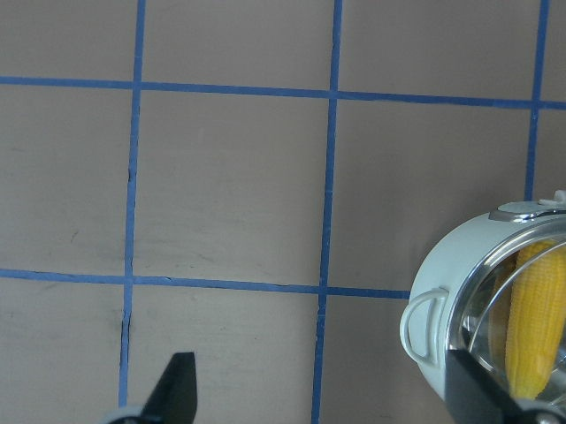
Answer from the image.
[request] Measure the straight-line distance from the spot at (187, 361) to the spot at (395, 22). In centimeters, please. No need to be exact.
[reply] 48 centimeters
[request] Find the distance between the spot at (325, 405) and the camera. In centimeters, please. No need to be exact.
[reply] 50 centimeters
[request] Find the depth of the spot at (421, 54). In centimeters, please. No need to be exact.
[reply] 49 centimeters
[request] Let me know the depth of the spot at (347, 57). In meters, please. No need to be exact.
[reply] 0.49 meters
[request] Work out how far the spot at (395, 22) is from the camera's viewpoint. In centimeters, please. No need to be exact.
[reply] 49 centimeters
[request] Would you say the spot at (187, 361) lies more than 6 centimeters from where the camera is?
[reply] yes
